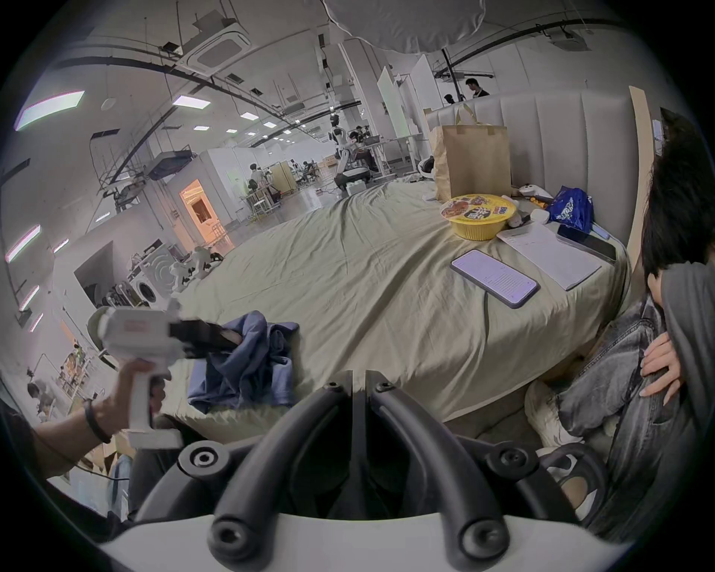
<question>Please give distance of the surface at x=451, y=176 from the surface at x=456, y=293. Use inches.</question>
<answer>14.5 inches</answer>
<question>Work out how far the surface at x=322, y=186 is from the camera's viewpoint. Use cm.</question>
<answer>545.9 centimetres</answer>
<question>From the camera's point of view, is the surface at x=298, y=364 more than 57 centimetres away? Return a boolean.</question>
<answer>false</answer>
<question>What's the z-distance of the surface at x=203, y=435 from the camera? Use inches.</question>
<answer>11.4 inches</answer>
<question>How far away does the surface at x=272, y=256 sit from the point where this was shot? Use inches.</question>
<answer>30.5 inches</answer>
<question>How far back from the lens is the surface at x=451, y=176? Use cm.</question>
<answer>49.6 centimetres</answer>
